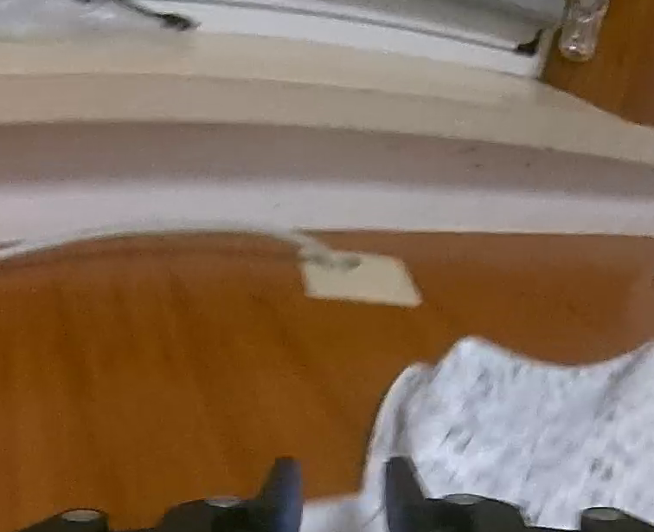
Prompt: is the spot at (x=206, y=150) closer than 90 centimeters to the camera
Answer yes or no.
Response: Yes.

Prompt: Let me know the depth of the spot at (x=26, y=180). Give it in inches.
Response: Estimated at 13.4 inches.

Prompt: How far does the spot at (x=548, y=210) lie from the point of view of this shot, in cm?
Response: It's about 53.5 centimeters away.

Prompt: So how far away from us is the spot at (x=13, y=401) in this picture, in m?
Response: Its depth is about 0.250 meters.

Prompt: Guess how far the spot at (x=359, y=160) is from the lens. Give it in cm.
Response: The depth is 43.4 centimeters.

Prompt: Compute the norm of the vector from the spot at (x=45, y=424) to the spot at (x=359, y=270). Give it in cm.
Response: Roughly 22.7 centimeters.

